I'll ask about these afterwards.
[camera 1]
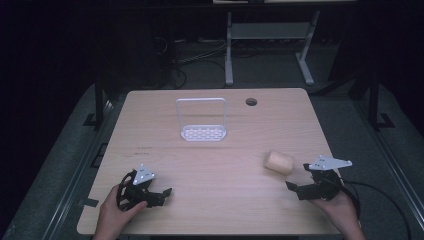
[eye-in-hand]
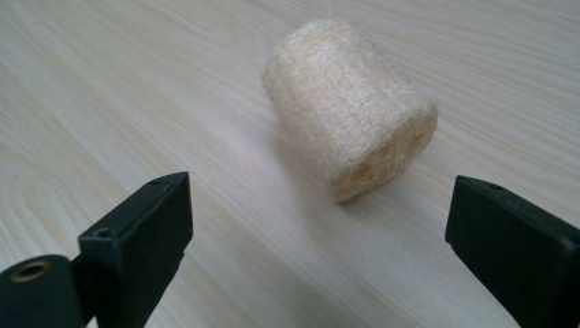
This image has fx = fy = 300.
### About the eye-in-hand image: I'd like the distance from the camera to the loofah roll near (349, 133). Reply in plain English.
11.6cm from the camera.

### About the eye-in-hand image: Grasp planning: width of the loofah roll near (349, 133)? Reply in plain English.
Probably around 5.7cm.

